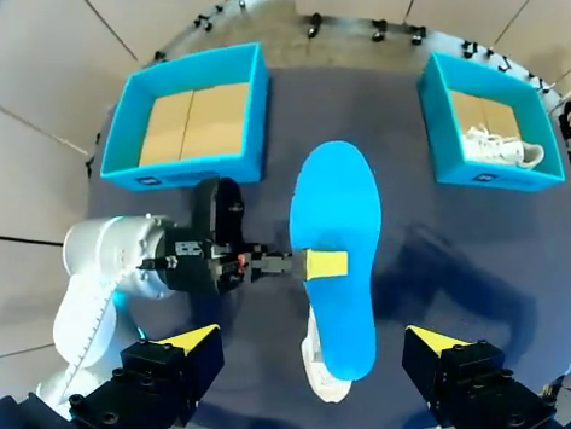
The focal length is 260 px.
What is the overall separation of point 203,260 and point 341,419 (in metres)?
0.54

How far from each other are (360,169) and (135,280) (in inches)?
10.22

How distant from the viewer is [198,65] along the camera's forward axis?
54.1cm

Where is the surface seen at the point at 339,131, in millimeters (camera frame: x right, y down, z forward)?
(124, -199, 570)

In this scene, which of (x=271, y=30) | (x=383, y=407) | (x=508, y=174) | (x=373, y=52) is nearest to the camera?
(x=508, y=174)

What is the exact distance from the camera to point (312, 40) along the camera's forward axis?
157.2 cm

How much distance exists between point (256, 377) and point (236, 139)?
0.56 metres

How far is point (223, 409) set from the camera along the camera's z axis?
1.600 ft

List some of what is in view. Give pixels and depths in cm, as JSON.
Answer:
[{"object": "insole", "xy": [336, 243], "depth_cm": 23.7}, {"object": "shoe", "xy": [321, 378], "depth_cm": 41.1}]

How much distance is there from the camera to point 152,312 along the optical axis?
55.5 centimetres

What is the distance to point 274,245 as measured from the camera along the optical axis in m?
0.54

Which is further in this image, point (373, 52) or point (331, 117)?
point (373, 52)

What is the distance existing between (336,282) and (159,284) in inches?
7.21

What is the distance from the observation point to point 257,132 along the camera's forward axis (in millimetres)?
524

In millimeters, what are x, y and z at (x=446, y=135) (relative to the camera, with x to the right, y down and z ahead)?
(335, -177, 446)

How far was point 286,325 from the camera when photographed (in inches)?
20.03

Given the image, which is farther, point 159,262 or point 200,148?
point 200,148

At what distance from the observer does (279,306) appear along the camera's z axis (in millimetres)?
518
